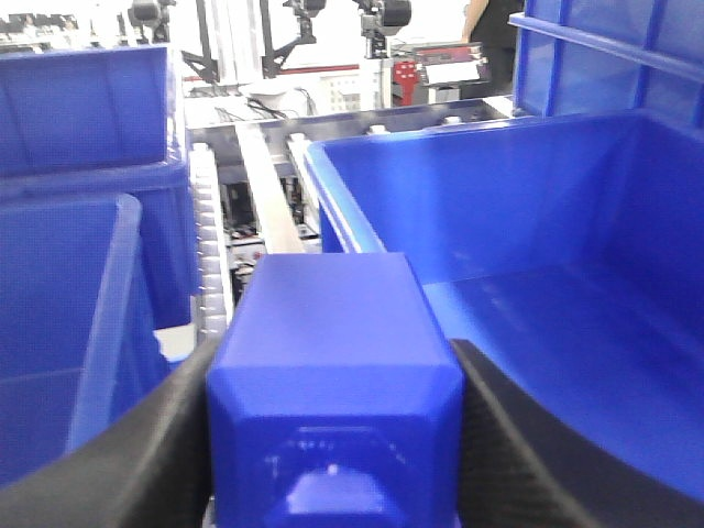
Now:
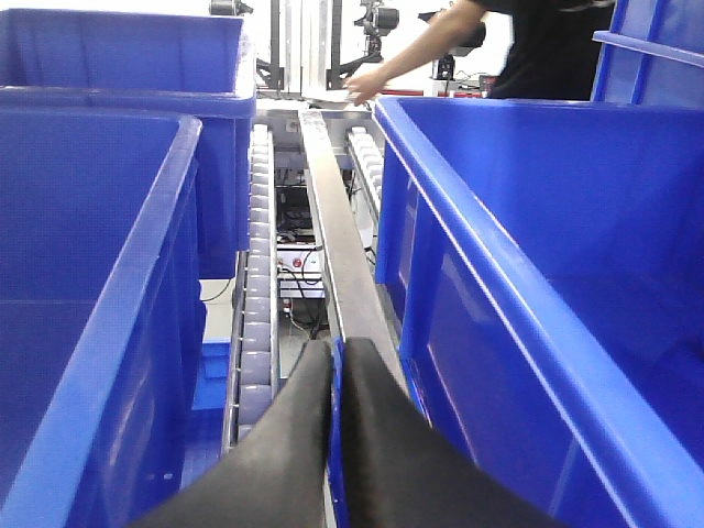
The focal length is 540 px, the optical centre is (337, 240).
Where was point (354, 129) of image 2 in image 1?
[293, 136]
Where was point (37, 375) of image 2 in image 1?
[21, 458]
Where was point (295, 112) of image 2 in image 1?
[232, 127]
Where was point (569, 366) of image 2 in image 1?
hidden
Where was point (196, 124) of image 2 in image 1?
[134, 208]
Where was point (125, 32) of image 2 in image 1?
[49, 74]
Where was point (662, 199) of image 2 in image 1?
[574, 197]
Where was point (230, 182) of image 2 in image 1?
[176, 240]
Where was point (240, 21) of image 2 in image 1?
[163, 45]
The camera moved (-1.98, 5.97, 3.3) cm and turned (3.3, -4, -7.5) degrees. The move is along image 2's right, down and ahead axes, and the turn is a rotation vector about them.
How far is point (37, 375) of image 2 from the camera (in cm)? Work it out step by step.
In image 1: (21, 458)
Lens distortion: small
Corrected for the turn = (21, 458) rotated by (-3.3, 4, 7.5) degrees = (36, 445)
Parallax in y = 445 - 375 = 70 px
Pixels from centre = 445 - 240 = 205 px
Depth = (focal length × move down - pixels from centre × move ahead) / parallax = (540 × 5.97 - 205 × 3.3) / 70 = (3223.8 - 676.5) / 70 = 2547.3 / 70 = 36.4 cm
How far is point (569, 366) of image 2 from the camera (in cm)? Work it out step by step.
In image 1: hidden, so can't triangulate
Estimated depth ≈ 16.2 cm
